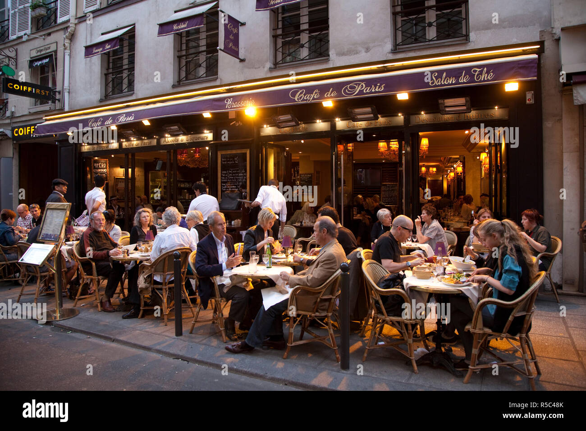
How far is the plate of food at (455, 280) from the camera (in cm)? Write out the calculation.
Edge pixels: (440, 279), (468, 279)
True span: about 28.0 cm
Span in pixels = 468 - 440 = 28 px
Focal length: about 390 px
Distance from the camera = focal length * true span / span in pixels = 390 * 28.0 / 28 = 390.0 cm
